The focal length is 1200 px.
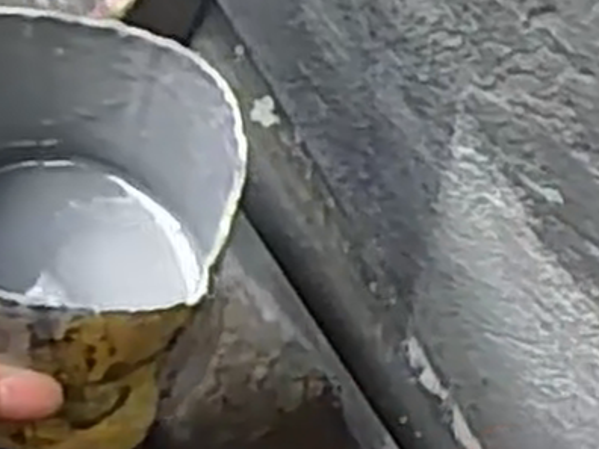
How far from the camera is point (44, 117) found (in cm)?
35.2

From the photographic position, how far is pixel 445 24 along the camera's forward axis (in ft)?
1.39

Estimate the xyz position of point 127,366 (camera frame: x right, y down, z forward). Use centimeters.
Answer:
(-4.4, 3.7, 31.5)

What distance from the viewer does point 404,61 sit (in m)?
0.48

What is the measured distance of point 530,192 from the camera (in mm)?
451

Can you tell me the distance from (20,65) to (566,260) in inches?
8.91

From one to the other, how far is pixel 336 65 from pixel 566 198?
0.17 m

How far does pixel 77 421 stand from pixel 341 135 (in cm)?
31.7

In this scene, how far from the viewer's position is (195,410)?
1.22 meters

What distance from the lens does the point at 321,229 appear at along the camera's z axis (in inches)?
17.07

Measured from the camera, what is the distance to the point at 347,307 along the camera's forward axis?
1.462 feet

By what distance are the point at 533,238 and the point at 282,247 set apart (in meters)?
0.11

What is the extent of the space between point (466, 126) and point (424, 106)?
0.03 meters

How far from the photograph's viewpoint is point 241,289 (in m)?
1.22

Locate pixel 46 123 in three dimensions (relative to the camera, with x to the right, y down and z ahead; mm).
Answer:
(-71, -28, 354)

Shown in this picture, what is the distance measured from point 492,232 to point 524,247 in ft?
0.08

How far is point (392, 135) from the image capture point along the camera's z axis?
554mm

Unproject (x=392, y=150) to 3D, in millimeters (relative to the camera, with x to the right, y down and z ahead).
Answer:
(44, -35, 565)
